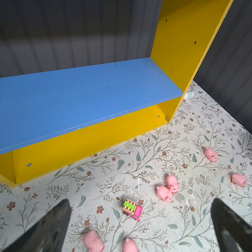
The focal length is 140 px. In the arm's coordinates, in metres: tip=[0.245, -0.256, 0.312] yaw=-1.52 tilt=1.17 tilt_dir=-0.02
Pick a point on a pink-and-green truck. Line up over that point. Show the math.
Pink-and-green truck: pixel (133, 209)
Spot straight below the gripper: (117, 240)
Gap right in the picture ~ 0.031 m
Gap up in the picture ~ 0.055 m
Picture right, in the arm's axes = (cos(yaw), sin(yaw)) = (cos(-1.52), sin(-1.52)) = (0.051, -0.999)
Picture up, in the arm's axes = (-sin(yaw), cos(yaw)) = (0.999, 0.051)
Move = gap right * picture right + gap up * picture up = 0.031 * (0.051, -0.999) + 0.055 * (0.999, 0.051) = (0.057, -0.028) m
New position = tip + move = (0.245, -0.256) + (0.057, -0.028) = (0.302, -0.284) m
Distance to move = sqrt(0.057**2 + (-0.028)**2) = 0.064 m
Lined up to begin with (within 0.02 m)? 0.064 >= 0.02, so no
